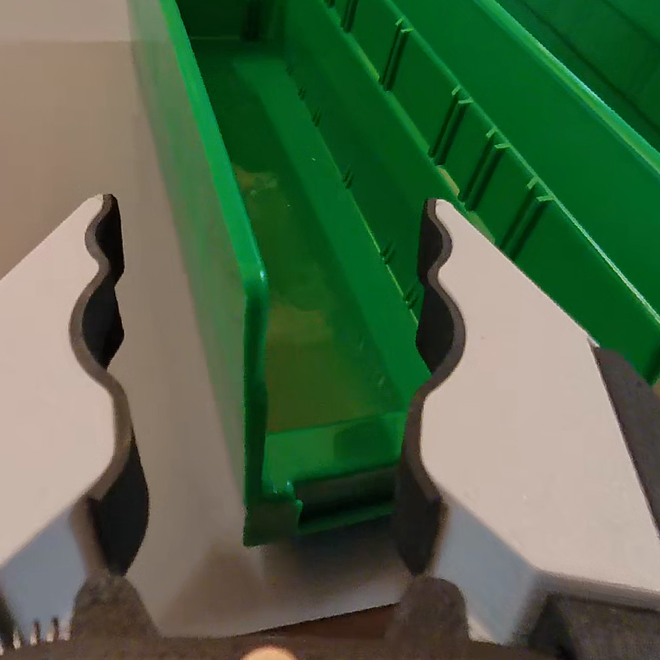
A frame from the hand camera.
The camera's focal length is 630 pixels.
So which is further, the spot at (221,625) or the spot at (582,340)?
the spot at (221,625)
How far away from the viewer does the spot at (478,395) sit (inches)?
3.4 inches
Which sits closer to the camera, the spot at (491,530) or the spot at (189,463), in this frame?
the spot at (491,530)
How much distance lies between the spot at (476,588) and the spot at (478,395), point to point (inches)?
0.9 inches
